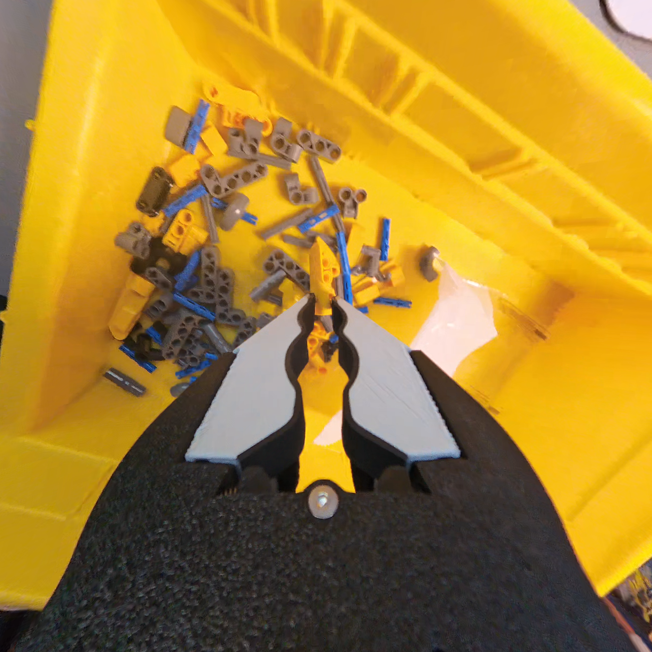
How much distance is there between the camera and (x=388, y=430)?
69 mm

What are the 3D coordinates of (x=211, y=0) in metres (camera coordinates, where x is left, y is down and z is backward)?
(0.036, -0.101, -0.085)

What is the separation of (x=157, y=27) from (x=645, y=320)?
264mm

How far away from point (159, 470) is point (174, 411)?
17mm

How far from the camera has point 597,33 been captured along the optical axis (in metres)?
0.054

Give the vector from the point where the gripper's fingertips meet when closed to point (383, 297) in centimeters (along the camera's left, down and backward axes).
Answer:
(-3.6, -0.3, -2.0)

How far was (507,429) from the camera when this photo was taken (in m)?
0.194

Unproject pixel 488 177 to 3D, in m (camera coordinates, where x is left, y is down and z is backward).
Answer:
(-0.063, -0.057, -0.106)

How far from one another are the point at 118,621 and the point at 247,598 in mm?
18

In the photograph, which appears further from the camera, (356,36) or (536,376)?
(536,376)

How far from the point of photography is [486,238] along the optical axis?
16.4 cm

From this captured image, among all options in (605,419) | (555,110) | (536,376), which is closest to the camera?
(555,110)

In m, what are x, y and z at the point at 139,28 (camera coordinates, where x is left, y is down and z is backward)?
(0.064, -0.103, -0.094)

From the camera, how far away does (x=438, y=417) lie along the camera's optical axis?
7.3 cm

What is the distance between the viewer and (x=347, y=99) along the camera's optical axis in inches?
3.92

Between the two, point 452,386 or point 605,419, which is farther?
point 605,419

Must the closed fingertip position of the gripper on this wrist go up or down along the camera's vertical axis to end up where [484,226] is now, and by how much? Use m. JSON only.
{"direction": "up", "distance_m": 0.040}

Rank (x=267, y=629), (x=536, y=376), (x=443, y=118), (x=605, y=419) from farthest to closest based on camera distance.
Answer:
(x=536, y=376) > (x=605, y=419) > (x=443, y=118) > (x=267, y=629)

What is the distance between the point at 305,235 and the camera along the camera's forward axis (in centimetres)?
15.6

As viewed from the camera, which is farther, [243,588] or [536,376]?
[536,376]

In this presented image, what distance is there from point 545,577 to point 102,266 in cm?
18.0

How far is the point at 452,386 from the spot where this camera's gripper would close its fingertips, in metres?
0.087

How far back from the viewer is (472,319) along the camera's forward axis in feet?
0.484

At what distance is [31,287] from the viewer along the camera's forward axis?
108 millimetres

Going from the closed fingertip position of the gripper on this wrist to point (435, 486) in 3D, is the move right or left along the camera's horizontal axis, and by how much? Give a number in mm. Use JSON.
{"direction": "right", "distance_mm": 23}

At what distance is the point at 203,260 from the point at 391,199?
10.9 cm

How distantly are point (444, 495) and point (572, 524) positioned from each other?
0.517 feet
